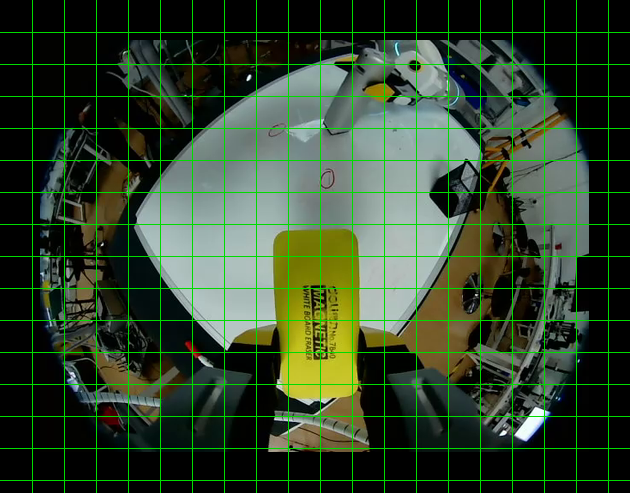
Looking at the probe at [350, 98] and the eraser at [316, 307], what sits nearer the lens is the eraser.
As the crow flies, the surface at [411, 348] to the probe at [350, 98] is 1464 millimetres.
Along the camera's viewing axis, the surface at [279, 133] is 296 millimetres out.
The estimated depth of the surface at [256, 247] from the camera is 279 millimetres.
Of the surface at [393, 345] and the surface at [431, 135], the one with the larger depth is the surface at [431, 135].
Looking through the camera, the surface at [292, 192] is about 290 millimetres away.
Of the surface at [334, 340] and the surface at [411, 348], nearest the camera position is the surface at [334, 340].
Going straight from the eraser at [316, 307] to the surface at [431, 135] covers 501 millimetres.
